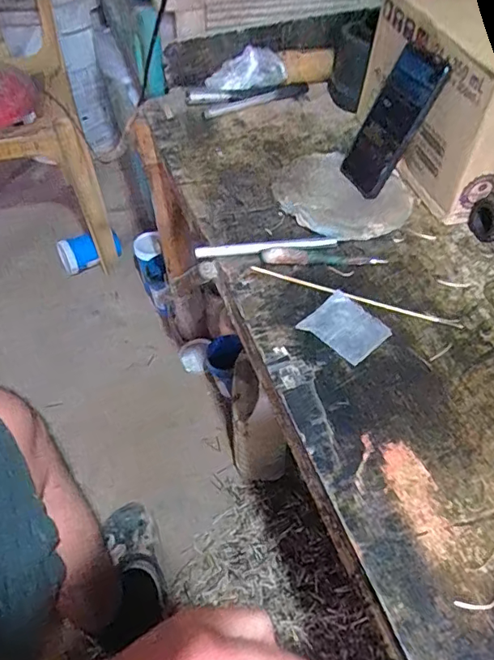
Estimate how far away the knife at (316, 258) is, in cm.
55.8
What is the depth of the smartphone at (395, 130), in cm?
59.6
